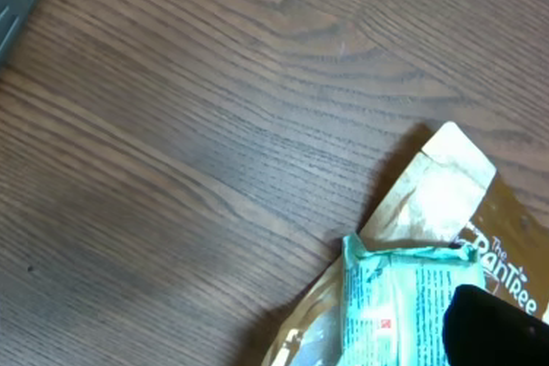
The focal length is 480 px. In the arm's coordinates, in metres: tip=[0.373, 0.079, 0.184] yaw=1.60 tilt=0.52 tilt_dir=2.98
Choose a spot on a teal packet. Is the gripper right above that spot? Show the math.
Teal packet: pixel (400, 282)
Where the gripper would land: (182, 210)
Offset right in the picture ≈ 0.114 m
Offset up in the picture ≈ -0.034 m
Picture right, in the arm's axes = (cos(yaw), sin(yaw)) = (cos(1.60), sin(1.60)) = (-0.029, 1.000)
Picture up, in the arm's axes = (-sin(yaw), cos(yaw)) = (-1.000, -0.029)
Move = offset right × picture right + offset up × picture up = 0.114 × (-0.029, 1.000) + (-0.034) × (-1.000, -0.029) = (0.031, 0.115) m
Target = tip + move = (0.373, 0.079) + (0.031, 0.115) = (0.404, 0.194) m
Length of the move = √(0.031² + 0.115²) = 0.119 m
Lined up (within 0.02 m)? 0.119 ≥ 0.02, so no
